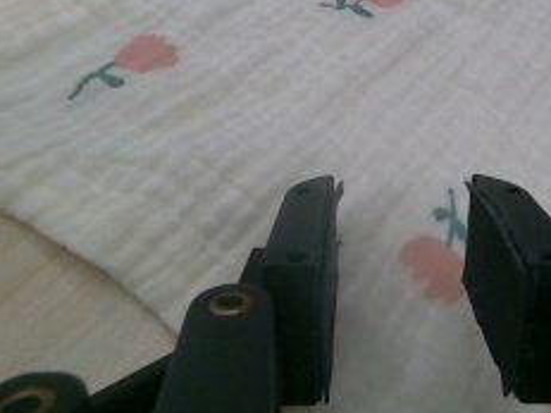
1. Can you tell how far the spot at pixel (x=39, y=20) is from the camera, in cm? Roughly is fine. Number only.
15
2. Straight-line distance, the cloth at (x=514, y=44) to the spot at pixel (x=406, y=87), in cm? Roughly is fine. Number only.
5
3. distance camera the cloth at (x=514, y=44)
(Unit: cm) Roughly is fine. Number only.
16
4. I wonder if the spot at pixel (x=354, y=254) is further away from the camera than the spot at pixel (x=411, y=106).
Nope.
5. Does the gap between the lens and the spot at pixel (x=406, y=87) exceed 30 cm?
Nope.
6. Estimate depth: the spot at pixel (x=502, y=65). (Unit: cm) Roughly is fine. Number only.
16
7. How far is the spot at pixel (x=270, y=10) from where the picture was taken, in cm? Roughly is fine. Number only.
16
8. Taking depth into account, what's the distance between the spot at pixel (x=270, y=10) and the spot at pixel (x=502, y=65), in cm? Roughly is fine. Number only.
8
